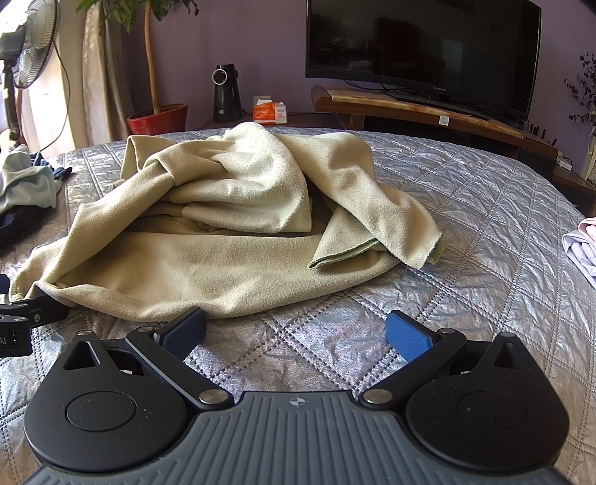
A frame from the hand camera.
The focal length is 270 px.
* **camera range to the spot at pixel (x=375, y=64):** 86.5 centimeters
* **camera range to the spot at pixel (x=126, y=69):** 98.6 centimeters
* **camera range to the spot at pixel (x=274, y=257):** 18.2 centimeters
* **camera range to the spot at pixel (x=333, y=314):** 15.9 centimeters
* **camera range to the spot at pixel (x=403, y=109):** 83.4 centimeters
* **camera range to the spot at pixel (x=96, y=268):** 16.4 centimeters
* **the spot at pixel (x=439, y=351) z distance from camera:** 7.1 centimeters
